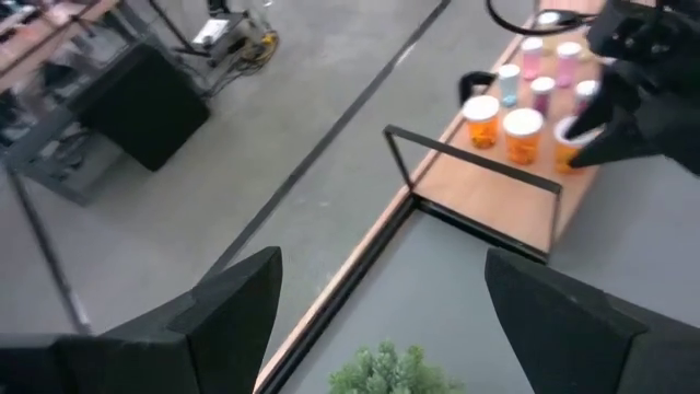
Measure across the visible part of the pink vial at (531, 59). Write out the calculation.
Physical size ≈ 6.2 cm
Opposite edges: (531, 37), (531, 79)
Apparent size = 79 − 37 = 42 px
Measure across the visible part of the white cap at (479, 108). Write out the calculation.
Physical size ≈ 4.7 cm
Opposite edges: (463, 108), (499, 108)
Apparent size = 499 − 463 = 36 px
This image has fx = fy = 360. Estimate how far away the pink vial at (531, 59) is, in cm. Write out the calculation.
Distance = focal length × physical size ÷ apparent size = 360 × 6.2 ÷ 42 = 53.1 cm
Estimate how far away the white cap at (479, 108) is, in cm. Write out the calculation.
Distance = focal length × physical size ÷ apparent size = 360 × 4.7 ÷ 36 = 47.0 cm
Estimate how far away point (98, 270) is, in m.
2.06
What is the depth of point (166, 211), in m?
2.15
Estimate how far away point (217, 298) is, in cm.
7.1
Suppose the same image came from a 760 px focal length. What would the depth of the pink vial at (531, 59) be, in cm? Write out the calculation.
Distance = focal length × physical size ÷ apparent size = 760 × 6.2 ÷ 42 = 112.2 cm
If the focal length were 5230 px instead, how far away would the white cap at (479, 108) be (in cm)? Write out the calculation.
Distance = focal length × physical size ÷ apparent size = 5230 × 4.7 ÷ 36 = 682.8 cm
